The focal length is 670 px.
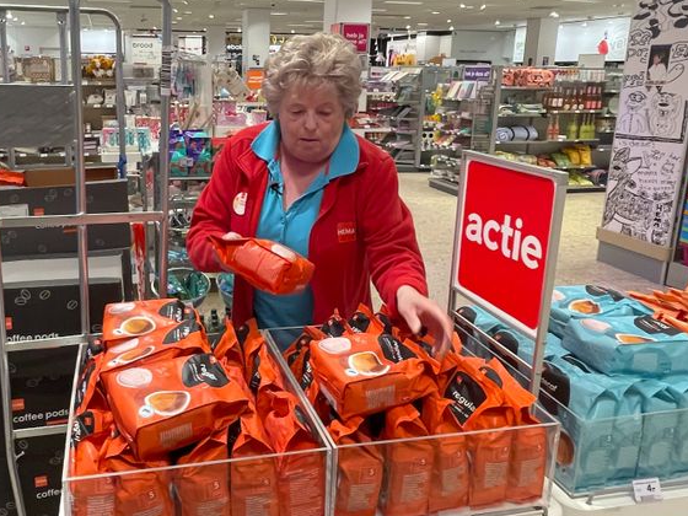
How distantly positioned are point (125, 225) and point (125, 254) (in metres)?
0.19

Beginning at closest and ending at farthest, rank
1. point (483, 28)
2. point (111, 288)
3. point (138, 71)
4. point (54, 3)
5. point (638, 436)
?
point (638, 436) < point (111, 288) < point (138, 71) < point (54, 3) < point (483, 28)

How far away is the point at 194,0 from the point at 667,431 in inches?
743

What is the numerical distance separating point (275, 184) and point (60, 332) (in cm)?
88

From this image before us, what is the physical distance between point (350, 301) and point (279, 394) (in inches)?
29.0

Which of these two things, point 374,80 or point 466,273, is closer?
point 466,273

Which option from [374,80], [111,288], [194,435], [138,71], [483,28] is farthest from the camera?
[483,28]

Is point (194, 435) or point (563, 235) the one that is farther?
point (563, 235)

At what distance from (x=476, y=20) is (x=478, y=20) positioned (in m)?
0.09

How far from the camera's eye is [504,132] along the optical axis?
36.3 feet

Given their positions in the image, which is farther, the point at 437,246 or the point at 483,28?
the point at 483,28

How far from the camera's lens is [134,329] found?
1.42 meters

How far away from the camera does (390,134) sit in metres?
13.5

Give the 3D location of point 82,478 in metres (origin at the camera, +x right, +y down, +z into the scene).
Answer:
(-0.41, 0.35, 1.03)

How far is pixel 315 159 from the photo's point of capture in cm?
183

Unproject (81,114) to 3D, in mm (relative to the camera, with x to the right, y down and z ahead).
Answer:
(-700, -382, 1756)

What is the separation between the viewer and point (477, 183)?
5.29ft

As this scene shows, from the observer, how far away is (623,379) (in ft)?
5.03

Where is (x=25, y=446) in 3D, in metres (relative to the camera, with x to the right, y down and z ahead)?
(-1.08, 0.64, 2.21)

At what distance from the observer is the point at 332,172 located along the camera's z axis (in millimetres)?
1826

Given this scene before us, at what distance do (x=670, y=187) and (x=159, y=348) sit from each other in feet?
19.6

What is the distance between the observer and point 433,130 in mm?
13143

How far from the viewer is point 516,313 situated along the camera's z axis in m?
1.48
